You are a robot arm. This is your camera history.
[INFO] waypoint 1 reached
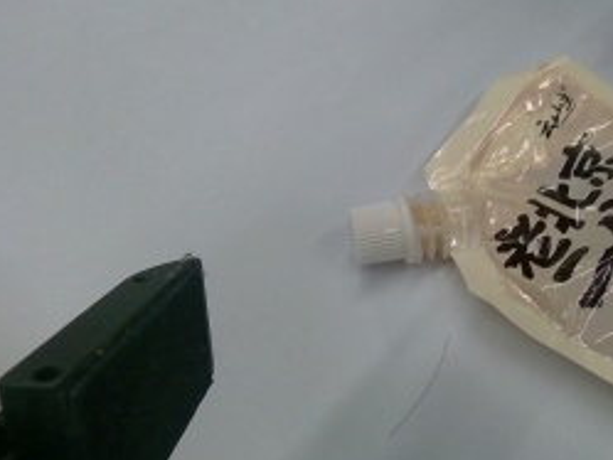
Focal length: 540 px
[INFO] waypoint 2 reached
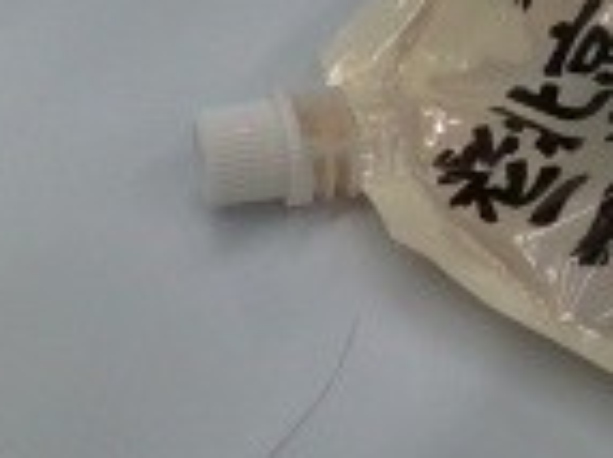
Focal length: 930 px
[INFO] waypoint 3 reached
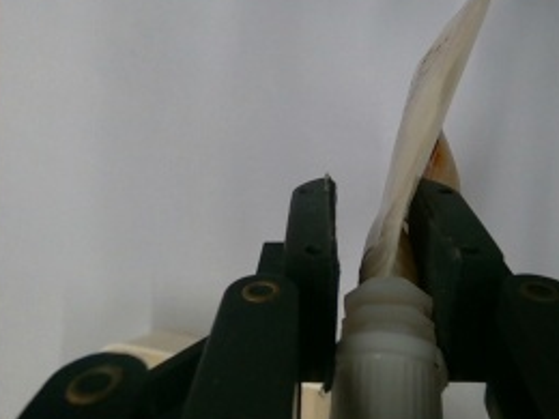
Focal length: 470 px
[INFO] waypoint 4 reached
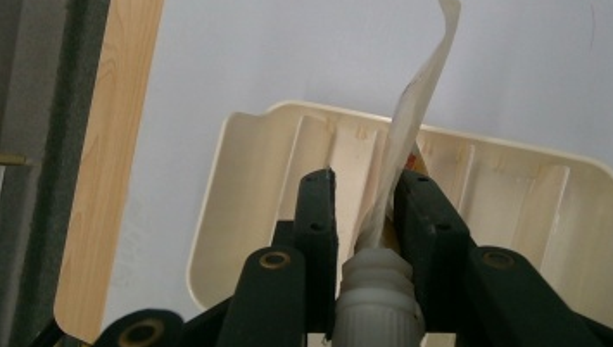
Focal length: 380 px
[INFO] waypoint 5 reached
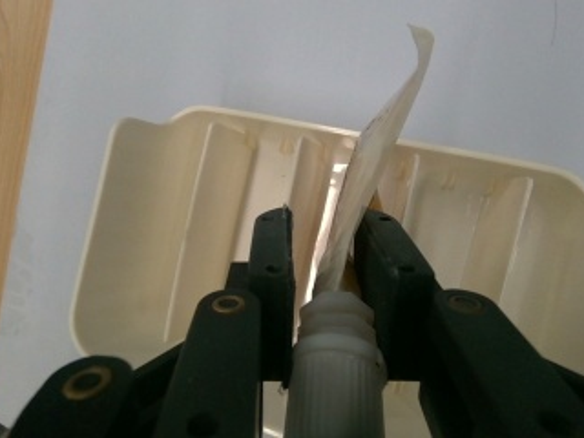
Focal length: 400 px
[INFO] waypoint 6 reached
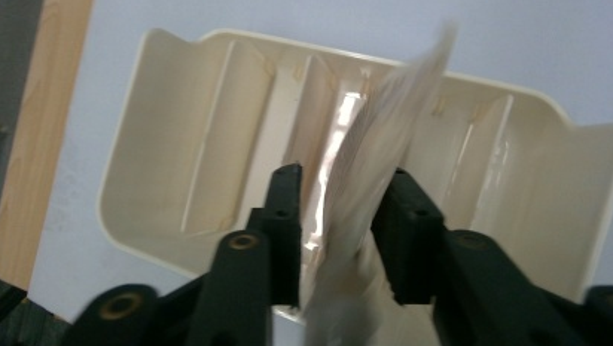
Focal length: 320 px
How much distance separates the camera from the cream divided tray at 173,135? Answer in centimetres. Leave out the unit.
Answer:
20.8
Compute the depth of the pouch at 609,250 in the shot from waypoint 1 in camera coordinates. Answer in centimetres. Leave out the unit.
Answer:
13.2
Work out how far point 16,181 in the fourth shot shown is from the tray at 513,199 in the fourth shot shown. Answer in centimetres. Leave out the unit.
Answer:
144.1
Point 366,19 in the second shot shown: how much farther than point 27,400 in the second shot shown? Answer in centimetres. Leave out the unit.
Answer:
4.4
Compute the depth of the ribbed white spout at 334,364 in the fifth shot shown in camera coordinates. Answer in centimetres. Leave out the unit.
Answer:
7.5
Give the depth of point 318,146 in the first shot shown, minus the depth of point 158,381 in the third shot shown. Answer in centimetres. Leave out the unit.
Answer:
12.8
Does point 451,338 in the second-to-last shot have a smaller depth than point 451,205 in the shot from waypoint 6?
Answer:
yes
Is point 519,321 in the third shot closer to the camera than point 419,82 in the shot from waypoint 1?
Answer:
yes
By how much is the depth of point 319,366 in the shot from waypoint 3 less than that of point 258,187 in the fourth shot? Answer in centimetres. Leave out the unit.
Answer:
18.6
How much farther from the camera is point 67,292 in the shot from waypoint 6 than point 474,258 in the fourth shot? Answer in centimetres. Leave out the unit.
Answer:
22.4
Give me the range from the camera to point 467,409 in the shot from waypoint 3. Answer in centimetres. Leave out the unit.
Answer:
28.2
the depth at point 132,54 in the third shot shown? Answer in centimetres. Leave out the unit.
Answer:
34.7
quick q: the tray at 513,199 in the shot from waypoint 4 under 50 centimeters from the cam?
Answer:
yes
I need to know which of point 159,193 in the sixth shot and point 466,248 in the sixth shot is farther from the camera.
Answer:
point 159,193 in the sixth shot
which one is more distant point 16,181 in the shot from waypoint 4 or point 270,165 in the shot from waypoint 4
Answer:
point 16,181 in the shot from waypoint 4
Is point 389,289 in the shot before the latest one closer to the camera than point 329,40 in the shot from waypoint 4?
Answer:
yes
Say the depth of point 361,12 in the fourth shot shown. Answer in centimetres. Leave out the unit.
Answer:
29.4
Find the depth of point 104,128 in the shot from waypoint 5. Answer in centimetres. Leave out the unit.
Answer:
29.3
